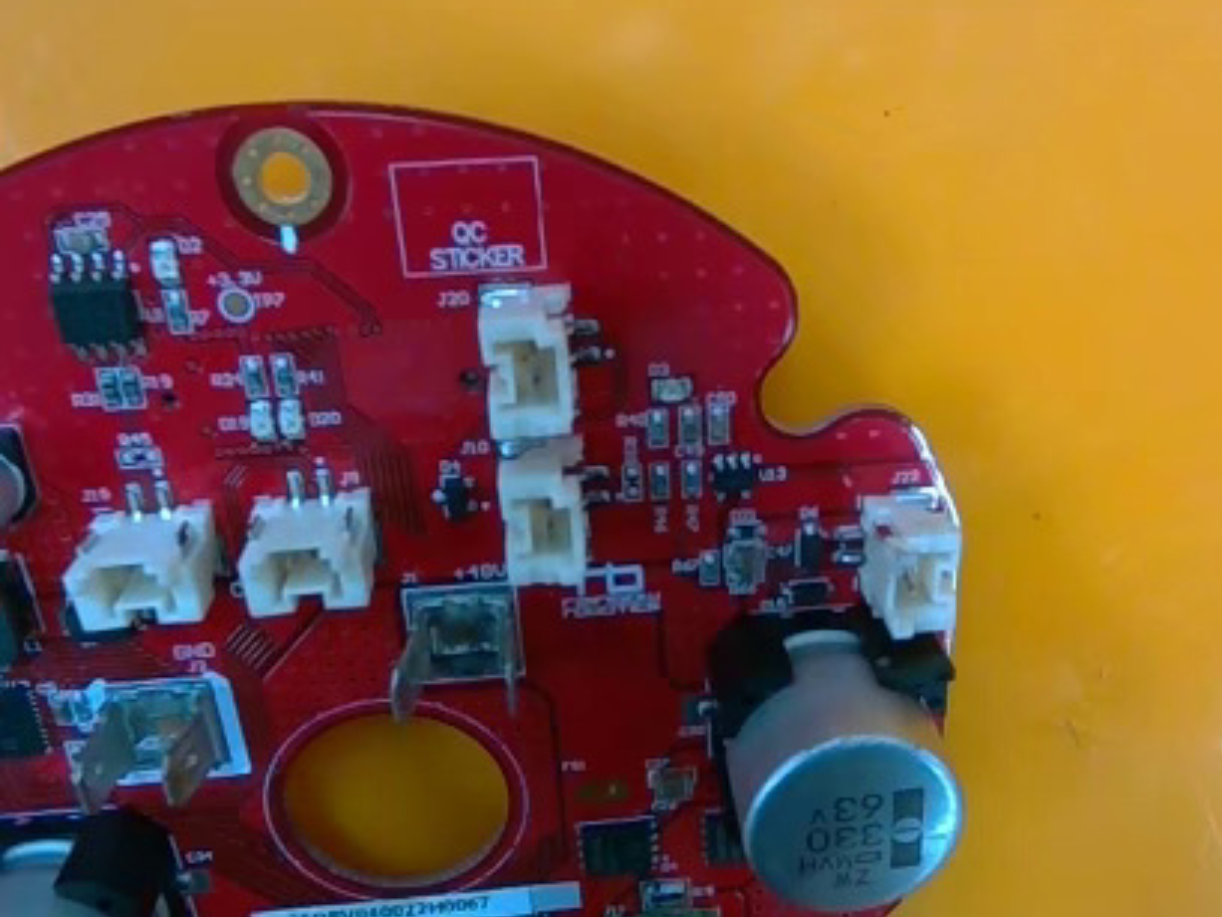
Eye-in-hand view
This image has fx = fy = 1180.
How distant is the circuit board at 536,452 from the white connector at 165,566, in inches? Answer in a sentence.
It's about 1.0 inches.
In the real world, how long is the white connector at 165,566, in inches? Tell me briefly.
Roughly 0.4 inches at its longest.
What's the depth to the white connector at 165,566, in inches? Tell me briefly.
3.1 inches, roughly.
